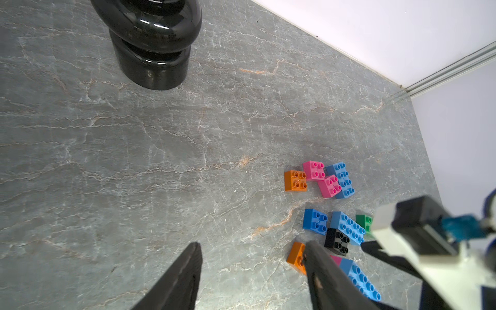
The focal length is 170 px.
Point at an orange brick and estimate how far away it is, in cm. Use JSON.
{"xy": [295, 178], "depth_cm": 29.7}
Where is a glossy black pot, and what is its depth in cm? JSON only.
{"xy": [154, 28], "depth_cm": 17.3}
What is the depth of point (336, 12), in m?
0.442
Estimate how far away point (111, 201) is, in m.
0.196
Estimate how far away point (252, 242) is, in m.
0.253
